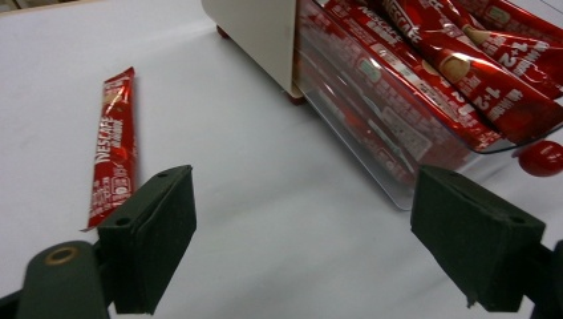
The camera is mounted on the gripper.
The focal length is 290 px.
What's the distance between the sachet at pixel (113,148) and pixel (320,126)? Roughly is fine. The actual distance between the sachet at pixel (113,148) and pixel (320,126) is close to 127 mm.
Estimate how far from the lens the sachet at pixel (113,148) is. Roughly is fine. The z-distance from the camera to the sachet at pixel (113,148) is 161 mm.
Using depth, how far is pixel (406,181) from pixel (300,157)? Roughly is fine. The Euclidean distance from pixel (406,181) to pixel (300,157) measures 65 mm.
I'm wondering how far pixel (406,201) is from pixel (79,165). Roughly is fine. The distance separating pixel (79,165) and pixel (406,201) is roughly 189 mm.
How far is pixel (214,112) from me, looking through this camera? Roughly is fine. The picture puts pixel (214,112) at a depth of 206 mm.
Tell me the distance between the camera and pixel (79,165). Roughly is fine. Along the camera's viewing axis, pixel (79,165) is 175 mm out.
